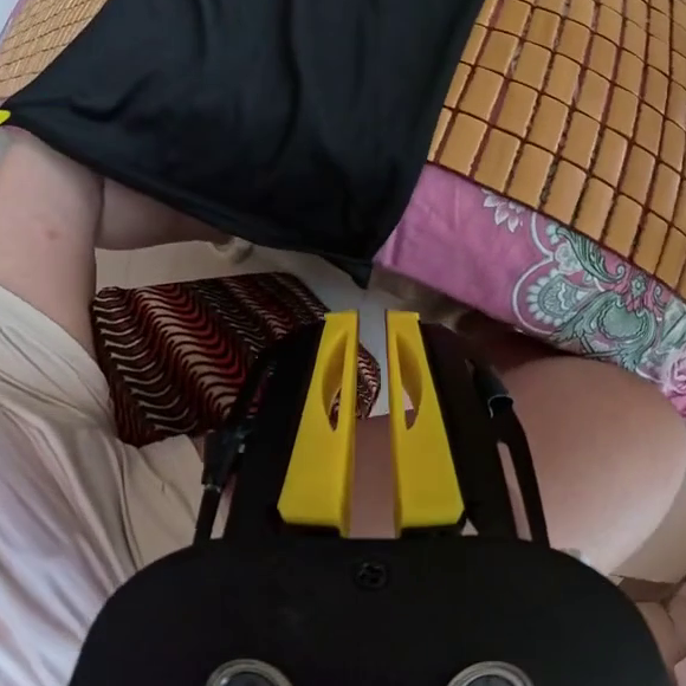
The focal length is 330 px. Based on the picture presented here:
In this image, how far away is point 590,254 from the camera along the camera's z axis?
0.632 feet

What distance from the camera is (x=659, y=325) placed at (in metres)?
0.187

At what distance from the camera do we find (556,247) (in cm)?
19.9

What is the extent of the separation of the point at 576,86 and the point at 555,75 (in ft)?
0.064

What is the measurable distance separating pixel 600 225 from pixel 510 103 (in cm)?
11.0

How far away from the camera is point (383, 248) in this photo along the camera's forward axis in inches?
10.01

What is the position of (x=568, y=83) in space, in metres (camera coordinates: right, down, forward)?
(0.165, -0.190, 0.161)

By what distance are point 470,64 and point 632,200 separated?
0.159 metres

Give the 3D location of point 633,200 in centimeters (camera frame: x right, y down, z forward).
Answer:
(21.3, -10.1, 17.0)

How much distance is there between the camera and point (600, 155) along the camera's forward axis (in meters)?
0.168

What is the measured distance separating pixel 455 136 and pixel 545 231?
9.3cm

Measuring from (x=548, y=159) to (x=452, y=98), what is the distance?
8.1 centimetres

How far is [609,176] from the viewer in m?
0.170

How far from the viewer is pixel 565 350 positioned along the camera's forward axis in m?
0.249

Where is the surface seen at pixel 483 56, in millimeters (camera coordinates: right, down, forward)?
(101, -211, 173)

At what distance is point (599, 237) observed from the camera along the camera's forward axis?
0.184 m

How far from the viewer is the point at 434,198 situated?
21.4 cm

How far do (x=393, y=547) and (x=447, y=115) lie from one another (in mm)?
247
